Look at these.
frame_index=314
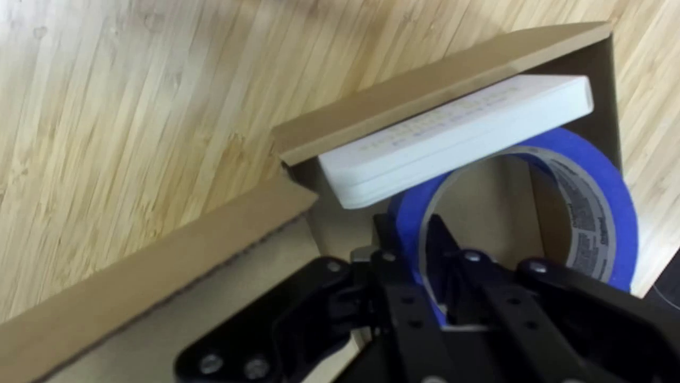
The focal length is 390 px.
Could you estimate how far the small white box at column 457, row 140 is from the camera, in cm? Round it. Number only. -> 13
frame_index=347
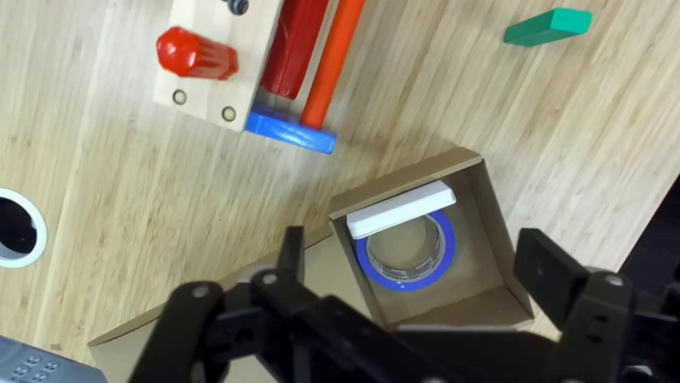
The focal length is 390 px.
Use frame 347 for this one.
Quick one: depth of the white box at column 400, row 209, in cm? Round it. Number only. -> 33
